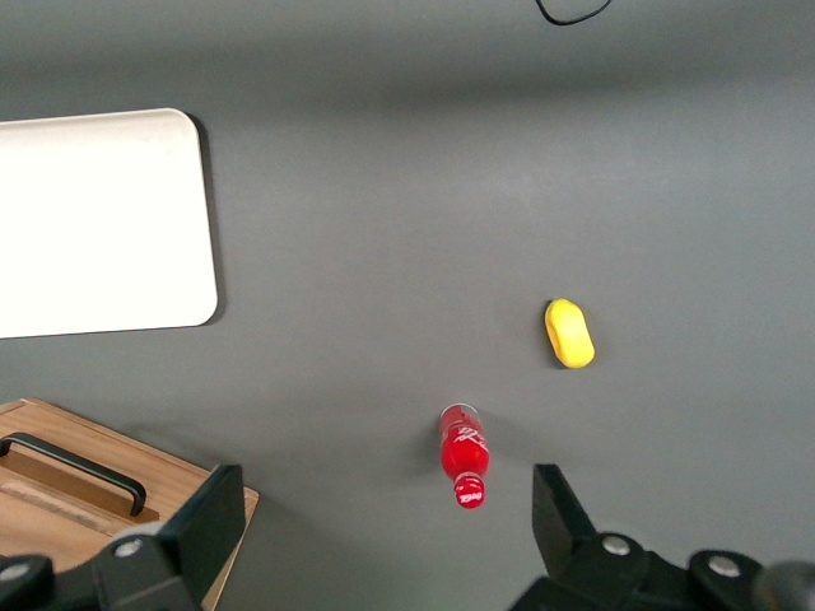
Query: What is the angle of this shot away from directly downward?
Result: 7°
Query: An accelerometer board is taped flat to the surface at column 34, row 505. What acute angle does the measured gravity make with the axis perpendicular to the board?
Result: 81°
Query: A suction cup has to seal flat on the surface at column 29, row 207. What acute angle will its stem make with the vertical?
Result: 0°
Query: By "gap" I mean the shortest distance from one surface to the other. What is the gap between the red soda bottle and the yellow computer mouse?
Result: 4.6 inches
